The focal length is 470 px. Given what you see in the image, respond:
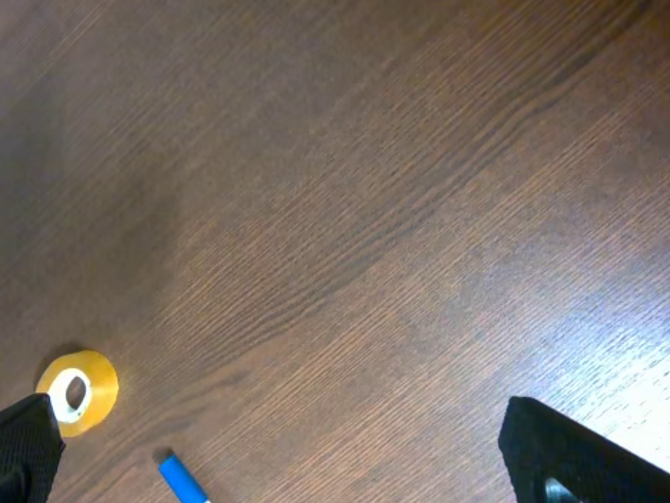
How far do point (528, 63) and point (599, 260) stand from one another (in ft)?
0.43

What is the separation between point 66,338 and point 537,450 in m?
0.33

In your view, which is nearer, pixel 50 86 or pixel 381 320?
pixel 381 320

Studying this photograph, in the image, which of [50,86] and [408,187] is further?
[50,86]

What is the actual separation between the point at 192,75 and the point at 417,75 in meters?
0.16

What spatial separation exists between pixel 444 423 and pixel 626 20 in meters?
0.28

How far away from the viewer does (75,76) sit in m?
0.33

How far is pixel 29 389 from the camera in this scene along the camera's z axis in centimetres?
32.3

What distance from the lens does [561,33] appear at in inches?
12.13

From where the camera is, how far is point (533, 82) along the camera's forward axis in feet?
1.01

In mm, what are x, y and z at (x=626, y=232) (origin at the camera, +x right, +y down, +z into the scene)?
(175, -11, 300)

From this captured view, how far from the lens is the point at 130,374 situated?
0.32 meters

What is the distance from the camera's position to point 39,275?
0.33 m

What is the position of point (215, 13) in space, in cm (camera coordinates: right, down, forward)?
(-8.7, -17.3, 32.7)

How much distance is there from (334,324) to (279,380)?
0.173 feet

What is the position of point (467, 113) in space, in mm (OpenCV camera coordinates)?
(84, -89, 310)

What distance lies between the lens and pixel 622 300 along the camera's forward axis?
0.30m

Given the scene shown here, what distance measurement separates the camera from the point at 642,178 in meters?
0.30

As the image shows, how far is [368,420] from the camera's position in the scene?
12.01 inches

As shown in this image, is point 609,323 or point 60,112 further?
point 60,112

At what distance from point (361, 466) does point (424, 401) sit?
0.192 feet
